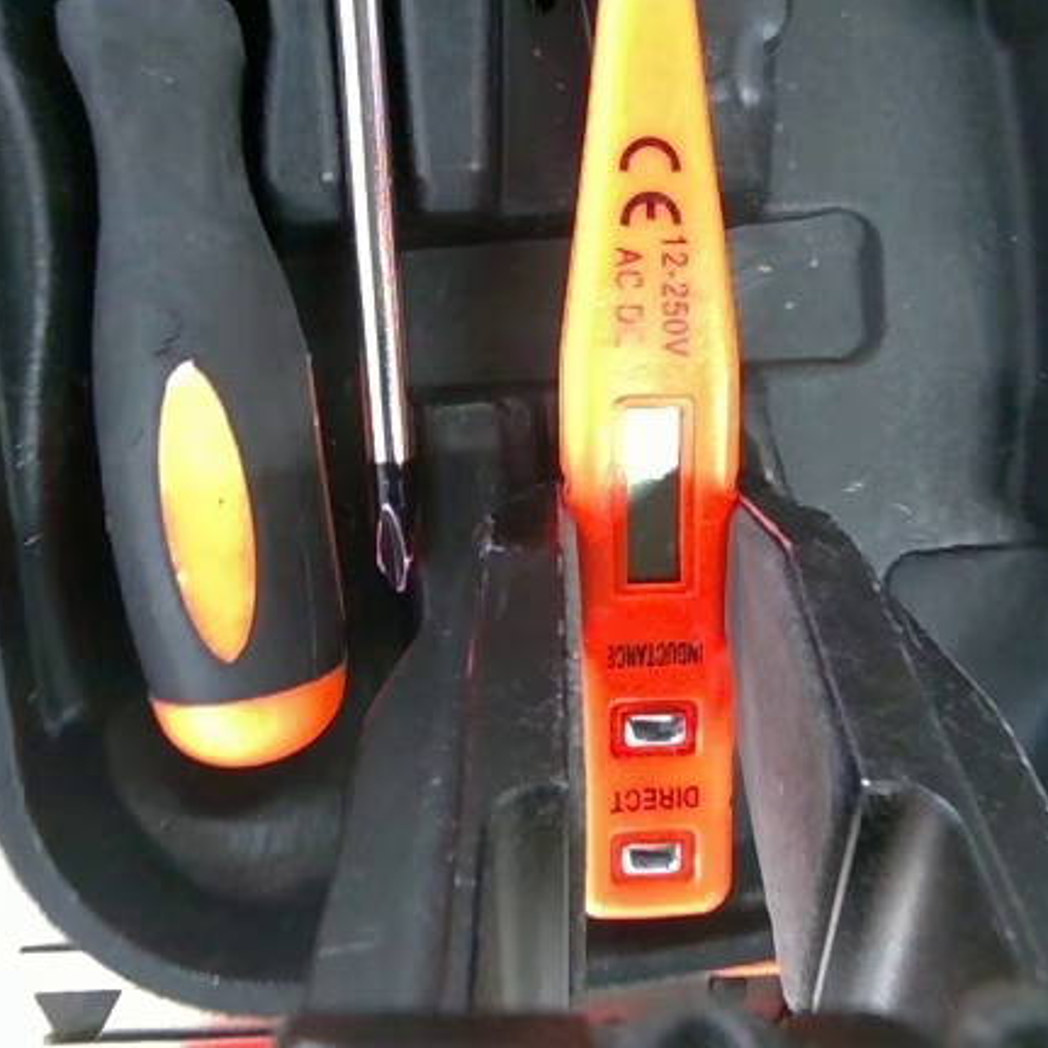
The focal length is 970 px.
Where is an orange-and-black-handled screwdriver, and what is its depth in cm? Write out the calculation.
Position in the image: (205, 390)
Edge pixels: (95, 336), (292, 309)
Apparent size = √((292 − 95)² + (336 − 309)²) = 199 px
Real size ≈ 2.1 cm
Depth = focal length × real size ÷ apparent size = 970 × 2.1 ÷ 199 = 10.2 cm
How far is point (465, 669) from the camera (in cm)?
6.8
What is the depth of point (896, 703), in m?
0.07
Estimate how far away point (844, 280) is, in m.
0.12
